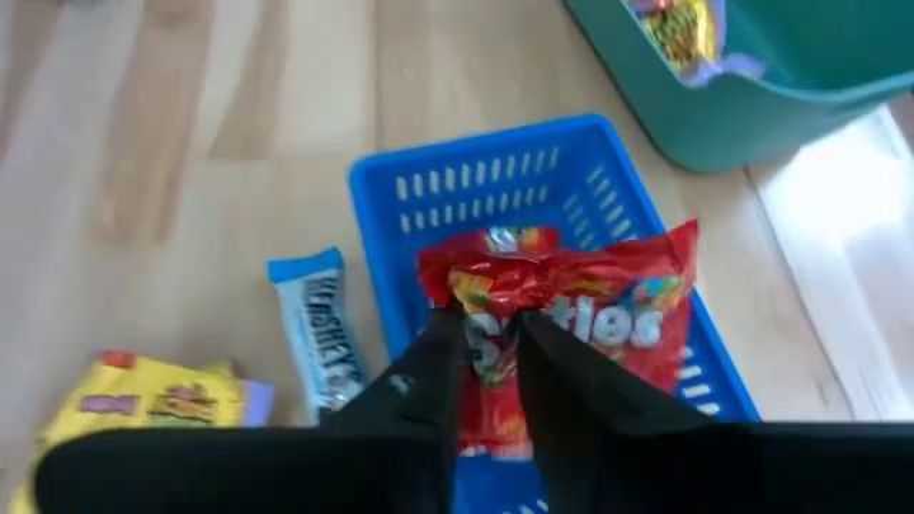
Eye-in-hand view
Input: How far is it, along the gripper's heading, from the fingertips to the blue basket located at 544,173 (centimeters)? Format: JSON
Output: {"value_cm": 12.0}
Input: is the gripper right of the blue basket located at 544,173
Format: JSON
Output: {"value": false}
